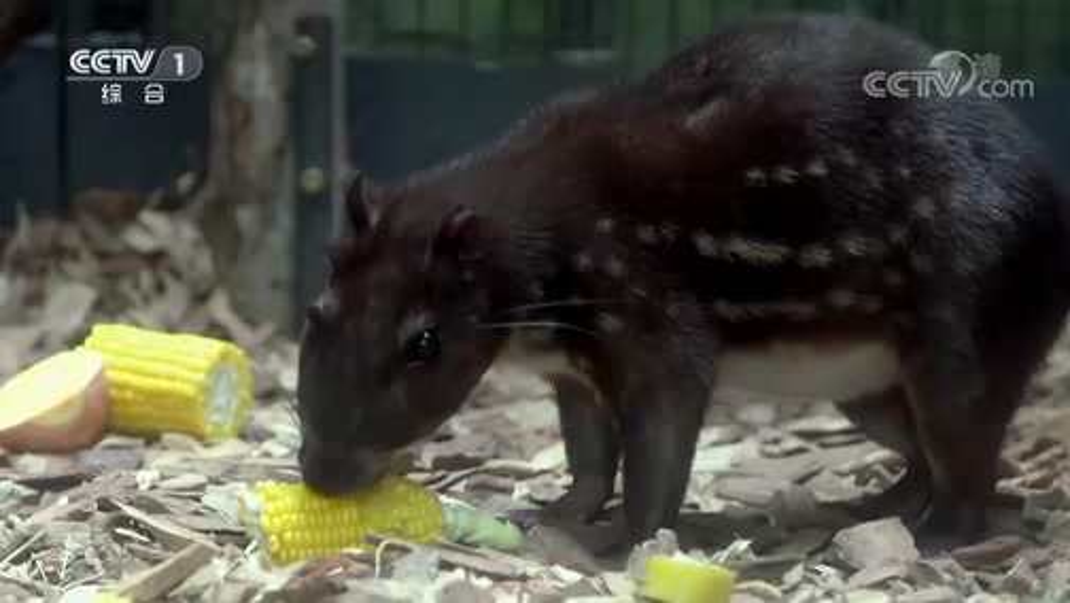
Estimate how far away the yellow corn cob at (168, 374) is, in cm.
447.3
